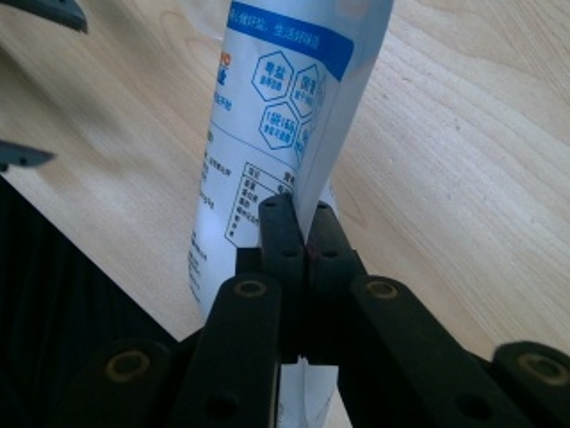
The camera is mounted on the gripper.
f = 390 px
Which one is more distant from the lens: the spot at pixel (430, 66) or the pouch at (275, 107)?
The spot at pixel (430, 66)

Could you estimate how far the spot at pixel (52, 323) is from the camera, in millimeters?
Approx. 259 mm

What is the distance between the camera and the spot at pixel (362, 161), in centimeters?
Approx. 23.8 cm

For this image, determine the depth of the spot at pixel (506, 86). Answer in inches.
Approx. 9.4 in

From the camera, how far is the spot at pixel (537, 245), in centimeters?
Approx. 24.8 cm

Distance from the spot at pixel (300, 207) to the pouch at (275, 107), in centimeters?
Approx. 3.5 cm

